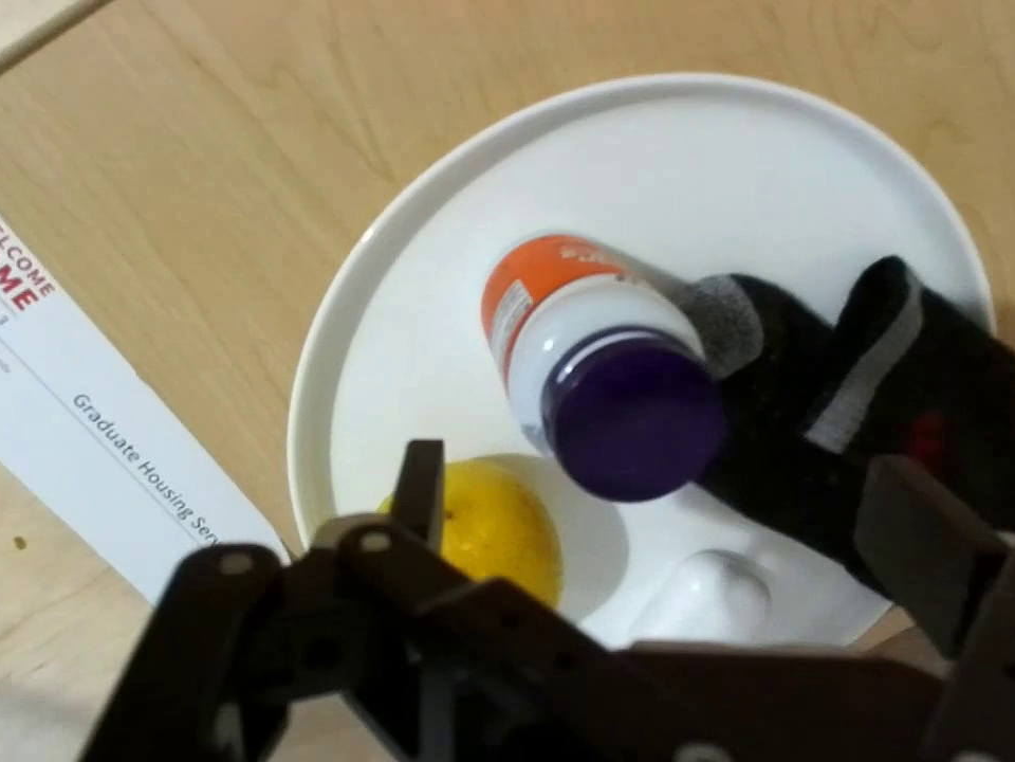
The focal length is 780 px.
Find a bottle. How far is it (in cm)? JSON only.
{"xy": [596, 347], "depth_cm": 17.5}
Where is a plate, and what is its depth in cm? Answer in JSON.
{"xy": [709, 170], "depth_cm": 26.0}
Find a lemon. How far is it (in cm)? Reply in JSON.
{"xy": [498, 538], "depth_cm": 24.1}
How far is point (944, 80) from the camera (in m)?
0.266
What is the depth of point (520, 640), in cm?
8.7
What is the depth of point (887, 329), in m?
0.254
